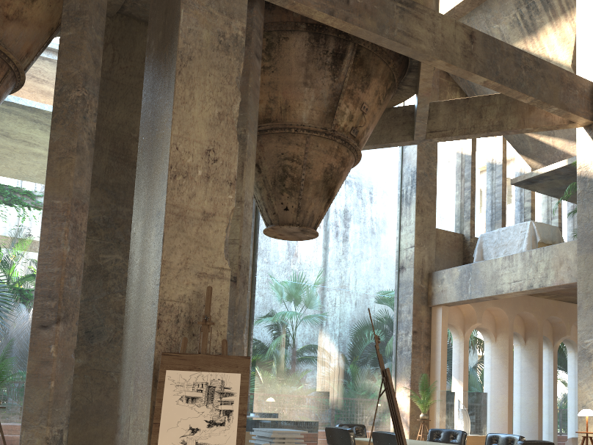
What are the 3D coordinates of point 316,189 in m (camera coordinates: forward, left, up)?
(9.30, -0.29, 0.46)

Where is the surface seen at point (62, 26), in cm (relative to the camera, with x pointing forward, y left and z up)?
(717, 241, 199)

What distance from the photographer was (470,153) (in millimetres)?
14792

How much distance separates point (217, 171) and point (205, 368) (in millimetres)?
1814

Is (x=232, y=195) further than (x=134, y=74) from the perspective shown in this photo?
No

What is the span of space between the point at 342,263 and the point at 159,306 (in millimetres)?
51543

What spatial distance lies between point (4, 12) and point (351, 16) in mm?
3868

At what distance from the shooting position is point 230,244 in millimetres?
7418

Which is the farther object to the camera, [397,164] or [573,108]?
[397,164]

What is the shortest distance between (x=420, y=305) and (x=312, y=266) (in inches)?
1655

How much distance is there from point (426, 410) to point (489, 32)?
784cm

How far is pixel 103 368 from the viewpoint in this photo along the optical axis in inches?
342

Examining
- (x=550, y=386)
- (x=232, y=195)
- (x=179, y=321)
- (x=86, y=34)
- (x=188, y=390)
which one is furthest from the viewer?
(x=550, y=386)

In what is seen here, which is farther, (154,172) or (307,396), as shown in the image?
(307,396)

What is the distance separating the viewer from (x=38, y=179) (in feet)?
161

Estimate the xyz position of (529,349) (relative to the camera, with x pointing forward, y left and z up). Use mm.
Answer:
(14522, -5401, -2918)

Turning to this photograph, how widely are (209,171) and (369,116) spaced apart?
4.34 meters

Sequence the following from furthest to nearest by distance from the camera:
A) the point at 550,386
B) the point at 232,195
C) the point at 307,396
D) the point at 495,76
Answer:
the point at 307,396 > the point at 550,386 > the point at 495,76 > the point at 232,195

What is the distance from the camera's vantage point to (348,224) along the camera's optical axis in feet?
191

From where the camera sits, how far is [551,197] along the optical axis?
53.0 feet

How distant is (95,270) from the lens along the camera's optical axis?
8.64 m

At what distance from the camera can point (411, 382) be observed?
41.9 ft

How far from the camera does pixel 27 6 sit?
7685 millimetres
